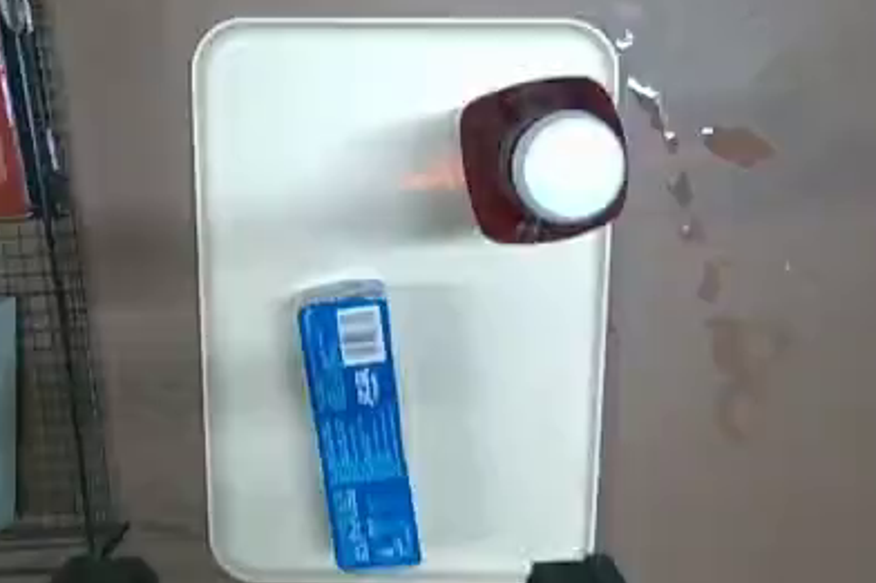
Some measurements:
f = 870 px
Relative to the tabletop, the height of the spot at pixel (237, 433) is 0.00 metres.
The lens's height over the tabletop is 0.56 metres.
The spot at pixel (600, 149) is 0.25 metres above the tabletop.
